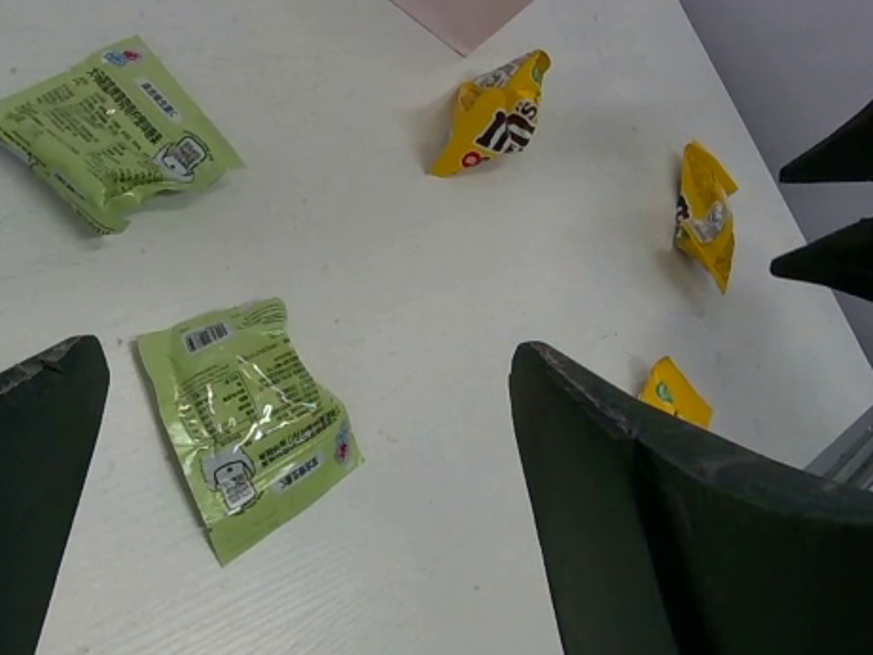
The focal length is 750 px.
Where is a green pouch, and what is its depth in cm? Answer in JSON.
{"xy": [262, 436], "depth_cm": 33.4}
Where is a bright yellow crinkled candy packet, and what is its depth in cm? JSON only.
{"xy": [498, 105], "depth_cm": 45.0}
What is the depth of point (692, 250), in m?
0.573
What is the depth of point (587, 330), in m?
0.498
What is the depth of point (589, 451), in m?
0.103
